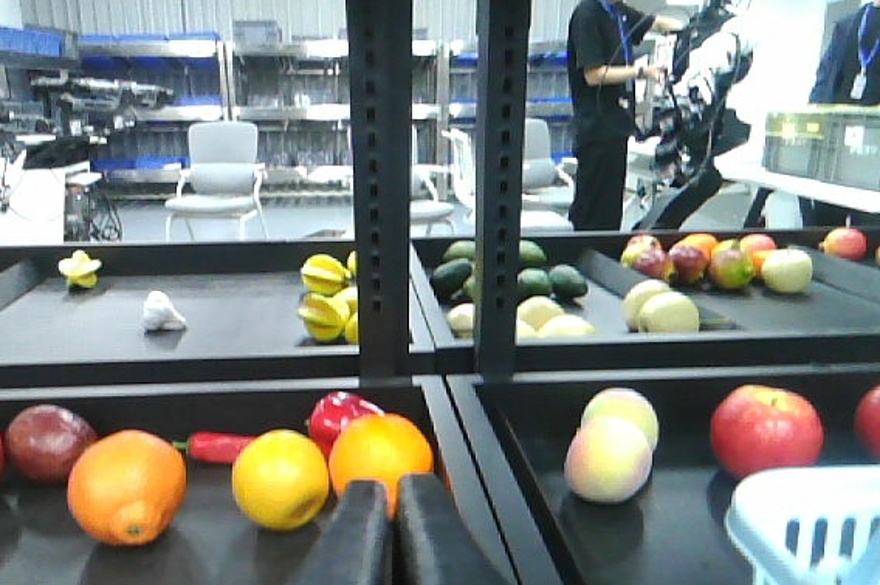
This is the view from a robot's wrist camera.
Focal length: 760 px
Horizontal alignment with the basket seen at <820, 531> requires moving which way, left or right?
right
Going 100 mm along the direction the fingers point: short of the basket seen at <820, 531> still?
yes
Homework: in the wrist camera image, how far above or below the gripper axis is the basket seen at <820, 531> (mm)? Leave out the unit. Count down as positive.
199
